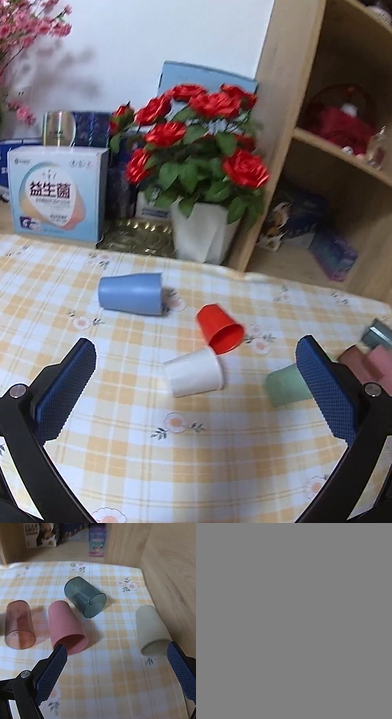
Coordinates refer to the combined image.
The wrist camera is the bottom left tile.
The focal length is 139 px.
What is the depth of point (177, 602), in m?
0.294
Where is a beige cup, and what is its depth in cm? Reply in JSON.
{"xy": [152, 630], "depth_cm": 26.5}
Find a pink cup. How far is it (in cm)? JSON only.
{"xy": [68, 627], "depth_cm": 23.1}
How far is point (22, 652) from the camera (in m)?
0.241
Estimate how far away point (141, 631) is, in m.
0.290
